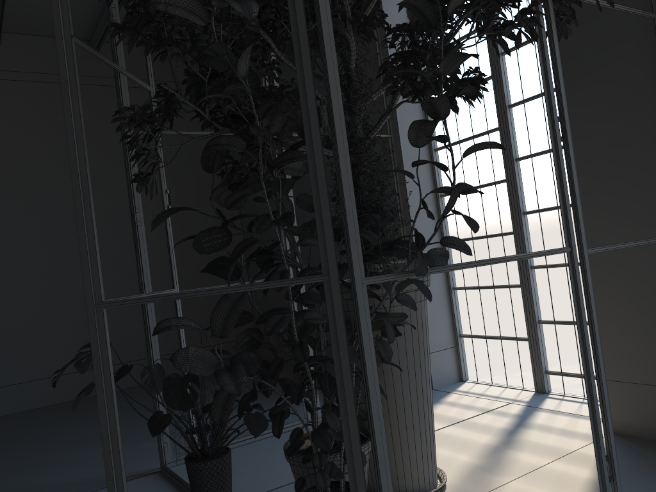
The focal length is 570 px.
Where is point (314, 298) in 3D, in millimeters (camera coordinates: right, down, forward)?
(-46, 182, 1982)

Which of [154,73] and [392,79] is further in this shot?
[154,73]

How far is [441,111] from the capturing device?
1.83m

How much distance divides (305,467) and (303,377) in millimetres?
397

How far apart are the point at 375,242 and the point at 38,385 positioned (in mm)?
5496

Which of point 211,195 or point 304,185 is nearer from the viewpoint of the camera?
point 211,195

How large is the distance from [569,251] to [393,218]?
2.86 feet

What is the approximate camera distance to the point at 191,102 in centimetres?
256

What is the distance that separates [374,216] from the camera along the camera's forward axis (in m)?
2.28

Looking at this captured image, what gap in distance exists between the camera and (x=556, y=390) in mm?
4308

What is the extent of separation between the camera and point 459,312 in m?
5.09

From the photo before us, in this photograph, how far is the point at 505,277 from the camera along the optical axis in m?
4.61

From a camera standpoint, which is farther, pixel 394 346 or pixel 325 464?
pixel 394 346

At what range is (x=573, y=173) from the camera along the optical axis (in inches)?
93.9

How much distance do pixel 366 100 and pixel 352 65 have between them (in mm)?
210

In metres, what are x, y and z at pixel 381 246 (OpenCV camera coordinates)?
(0.24, 0.00, 2.53)

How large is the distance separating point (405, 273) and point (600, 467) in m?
1.27

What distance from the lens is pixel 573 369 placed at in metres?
4.17

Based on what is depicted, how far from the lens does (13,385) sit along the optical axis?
20.6ft

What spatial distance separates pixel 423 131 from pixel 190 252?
6.00 metres

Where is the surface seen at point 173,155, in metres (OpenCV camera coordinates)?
(-2.04, -1.20, 7.51)

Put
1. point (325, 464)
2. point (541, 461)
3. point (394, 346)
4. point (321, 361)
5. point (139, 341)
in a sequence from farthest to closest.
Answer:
point (139, 341) → point (541, 461) → point (394, 346) → point (321, 361) → point (325, 464)

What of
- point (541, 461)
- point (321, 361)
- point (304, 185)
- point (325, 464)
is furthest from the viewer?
point (304, 185)
